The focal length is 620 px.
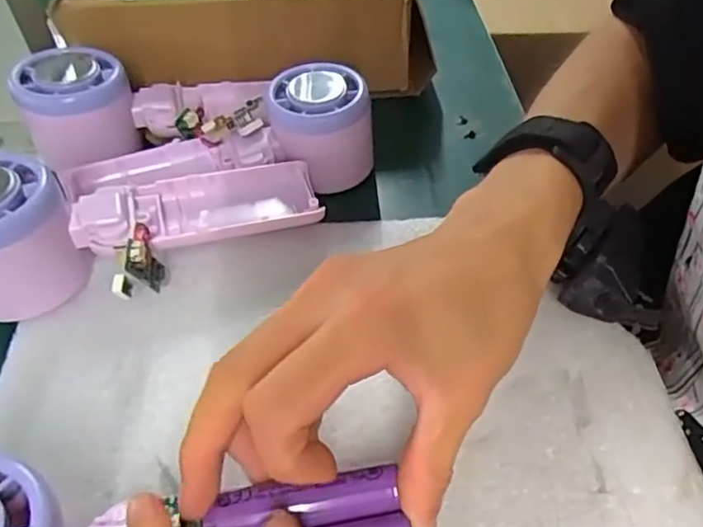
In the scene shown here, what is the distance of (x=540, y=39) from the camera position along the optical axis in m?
0.641

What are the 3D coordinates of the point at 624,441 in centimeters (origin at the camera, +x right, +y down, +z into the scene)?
(11.2, 7.3, 24.1)

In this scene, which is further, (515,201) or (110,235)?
(110,235)

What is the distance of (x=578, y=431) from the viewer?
0.247m

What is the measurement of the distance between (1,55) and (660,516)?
424mm

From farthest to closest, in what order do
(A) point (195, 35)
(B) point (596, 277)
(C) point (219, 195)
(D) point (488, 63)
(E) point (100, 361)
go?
(D) point (488, 63) → (A) point (195, 35) → (C) point (219, 195) → (E) point (100, 361) → (B) point (596, 277)

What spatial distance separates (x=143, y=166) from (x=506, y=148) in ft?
0.665

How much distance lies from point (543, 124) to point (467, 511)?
0.559 ft

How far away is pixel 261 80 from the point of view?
0.407 metres

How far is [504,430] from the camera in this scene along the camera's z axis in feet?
0.830

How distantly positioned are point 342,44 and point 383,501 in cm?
28.4

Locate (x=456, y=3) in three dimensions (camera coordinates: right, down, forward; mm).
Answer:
(91, -222, 517)

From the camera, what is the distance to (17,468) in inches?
8.04

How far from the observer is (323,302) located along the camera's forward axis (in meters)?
0.202

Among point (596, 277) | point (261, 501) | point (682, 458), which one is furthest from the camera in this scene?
point (596, 277)

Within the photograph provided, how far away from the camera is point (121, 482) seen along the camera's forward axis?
0.829 ft

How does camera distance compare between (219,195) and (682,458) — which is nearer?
(682,458)

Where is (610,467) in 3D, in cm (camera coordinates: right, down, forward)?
(10.4, 8.2, 23.5)

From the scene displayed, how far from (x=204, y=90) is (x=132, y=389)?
0.204 m

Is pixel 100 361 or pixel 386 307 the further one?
pixel 100 361

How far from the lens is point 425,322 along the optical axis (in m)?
0.197

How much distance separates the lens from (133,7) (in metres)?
0.369

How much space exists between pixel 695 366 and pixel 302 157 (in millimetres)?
227
